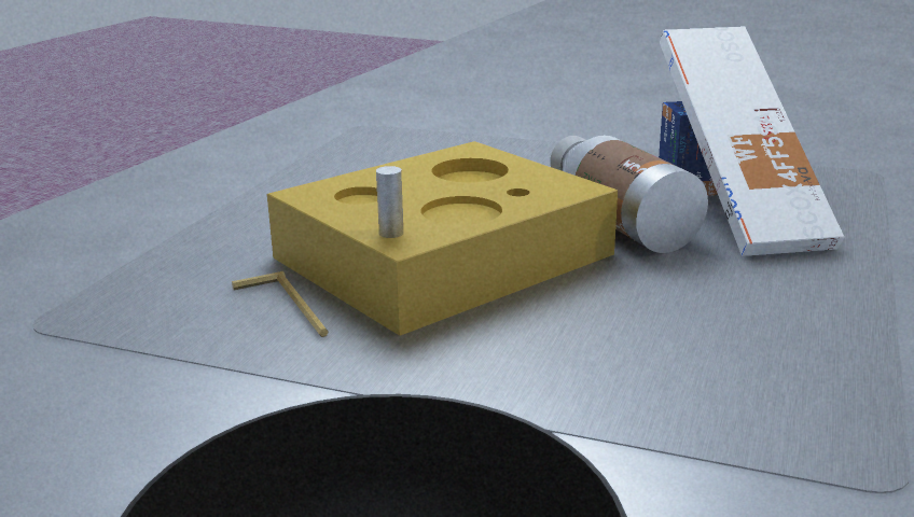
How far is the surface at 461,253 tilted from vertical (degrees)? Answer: 0
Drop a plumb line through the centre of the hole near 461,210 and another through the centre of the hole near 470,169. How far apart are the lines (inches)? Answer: 2.6
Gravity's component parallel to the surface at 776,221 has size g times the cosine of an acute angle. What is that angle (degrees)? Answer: 61
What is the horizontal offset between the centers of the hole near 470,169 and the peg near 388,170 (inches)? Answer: 4.1
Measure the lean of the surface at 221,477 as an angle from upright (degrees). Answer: 6
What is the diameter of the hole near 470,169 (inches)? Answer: 1.8
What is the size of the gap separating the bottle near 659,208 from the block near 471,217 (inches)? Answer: 0.2
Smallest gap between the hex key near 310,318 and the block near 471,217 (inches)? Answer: 0.4
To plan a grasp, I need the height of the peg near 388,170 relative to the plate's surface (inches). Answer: 1.3
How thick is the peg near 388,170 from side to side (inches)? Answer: 0.5
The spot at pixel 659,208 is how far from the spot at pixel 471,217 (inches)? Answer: 4.2
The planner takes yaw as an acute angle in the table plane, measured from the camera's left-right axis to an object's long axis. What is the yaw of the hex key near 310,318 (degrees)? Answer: 64
